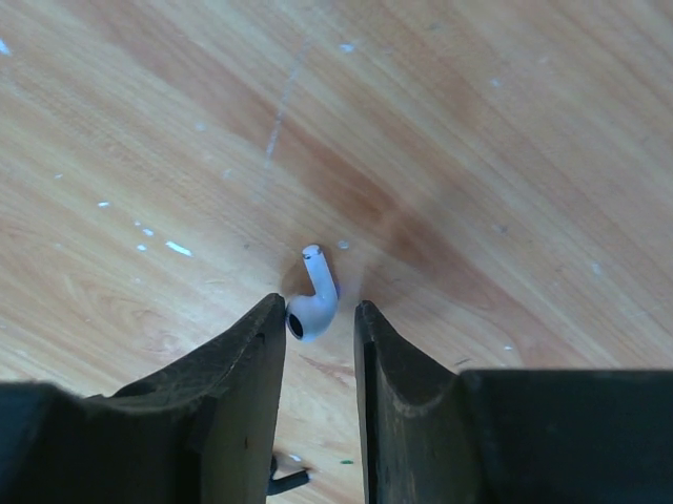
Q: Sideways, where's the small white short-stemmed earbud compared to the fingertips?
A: left 2 millimeters
